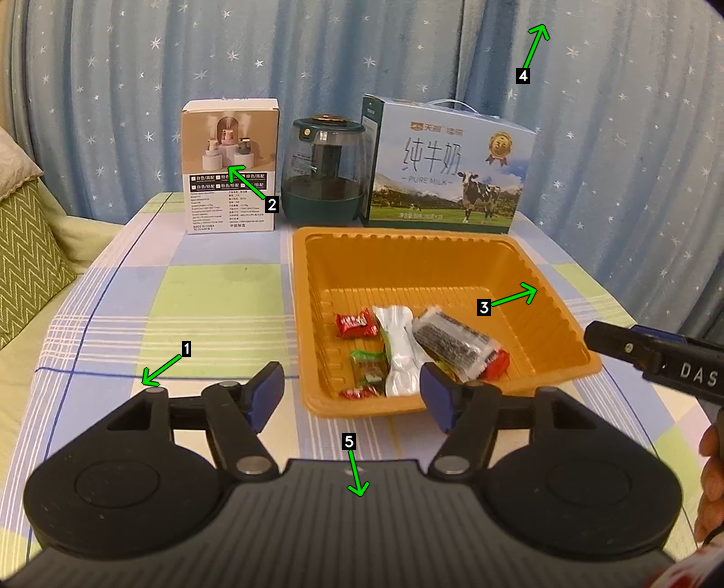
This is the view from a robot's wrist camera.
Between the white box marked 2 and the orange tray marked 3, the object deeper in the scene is the white box.
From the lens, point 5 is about 2.1 in away.
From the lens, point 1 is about 10.0 in away.
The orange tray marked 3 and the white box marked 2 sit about 16.3 in from each other.
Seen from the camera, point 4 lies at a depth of 18.9 in.
